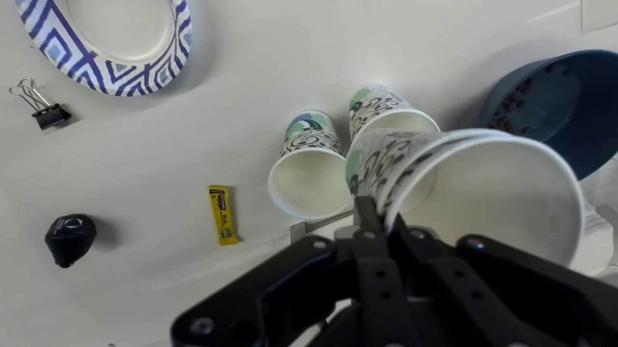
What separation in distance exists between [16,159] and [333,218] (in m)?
0.419

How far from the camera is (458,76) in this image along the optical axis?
41.8 centimetres

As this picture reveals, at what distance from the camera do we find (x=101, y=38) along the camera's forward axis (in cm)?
36.8

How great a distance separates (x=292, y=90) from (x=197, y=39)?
11.6 cm

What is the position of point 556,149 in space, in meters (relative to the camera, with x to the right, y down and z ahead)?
(0.318, -0.035, 0.461)

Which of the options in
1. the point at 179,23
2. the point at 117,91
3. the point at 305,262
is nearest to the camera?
the point at 305,262

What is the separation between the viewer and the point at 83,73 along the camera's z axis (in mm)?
357

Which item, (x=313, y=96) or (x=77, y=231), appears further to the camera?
(x=77, y=231)

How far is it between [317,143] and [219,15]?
0.564 ft

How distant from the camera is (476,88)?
0.429 meters

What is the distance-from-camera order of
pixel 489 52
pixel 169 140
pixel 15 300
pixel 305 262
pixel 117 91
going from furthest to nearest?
1. pixel 15 300
2. pixel 169 140
3. pixel 489 52
4. pixel 117 91
5. pixel 305 262

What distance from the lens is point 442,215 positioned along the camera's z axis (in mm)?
231

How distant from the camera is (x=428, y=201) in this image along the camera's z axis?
0.796 ft

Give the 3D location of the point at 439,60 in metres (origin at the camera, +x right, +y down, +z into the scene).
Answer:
(0.145, -0.133, 0.406)

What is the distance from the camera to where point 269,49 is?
0.388 meters

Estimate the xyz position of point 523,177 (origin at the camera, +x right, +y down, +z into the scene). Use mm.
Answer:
(109, 1, 183)

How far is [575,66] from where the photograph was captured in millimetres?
399

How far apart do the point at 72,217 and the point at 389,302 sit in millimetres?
531

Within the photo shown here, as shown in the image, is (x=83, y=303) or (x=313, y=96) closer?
(x=313, y=96)

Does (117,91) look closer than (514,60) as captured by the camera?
Yes

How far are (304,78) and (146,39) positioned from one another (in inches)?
6.75

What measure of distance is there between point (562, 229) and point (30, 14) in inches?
17.53

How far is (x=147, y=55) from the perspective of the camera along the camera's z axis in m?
0.378
